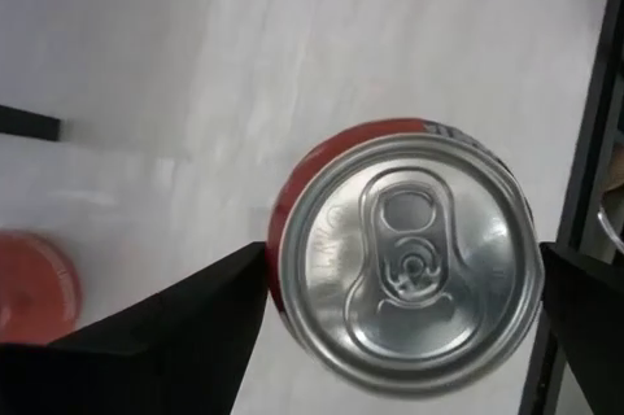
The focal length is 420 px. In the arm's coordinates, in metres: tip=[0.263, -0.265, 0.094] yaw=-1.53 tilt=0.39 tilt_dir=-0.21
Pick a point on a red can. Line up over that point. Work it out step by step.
Red can: pixel (11, 279)
Going straight down, the gripper lands at: (363, 230)
Gap right in the image ≈ -0.137 m
Gap up in the image ≈ -0.015 m
Image right, in the arm's axes = (cos(yaw), sin(yaw)) = (cos(-1.53), sin(-1.53)) = (0.041, -0.999)
Image up, in the arm's axes = (-sin(yaw), cos(yaw)) = (0.999, 0.041)
Move = gap right × image right + gap up × image up = -0.137 × (0.041, -0.999) + (-0.015) × (0.999, 0.041) = (-0.021, 0.136) m
Goal = tip + move = (0.263, -0.265) + (-0.021, 0.136) = (0.242, -0.129) m
Distance to move = √((-0.021)² + 0.136²) = 0.138 m
Lined up before the move (within 0.02 m)? 0.138 ≥ 0.02, so no
